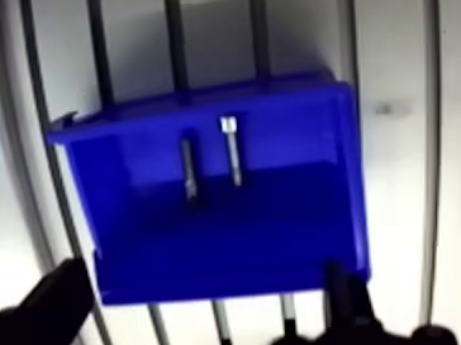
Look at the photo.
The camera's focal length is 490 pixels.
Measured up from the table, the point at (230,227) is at 0.025m.
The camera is 0.280m above the table.
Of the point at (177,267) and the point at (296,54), the point at (177,267) is higher.
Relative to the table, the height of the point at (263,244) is 0.041m.
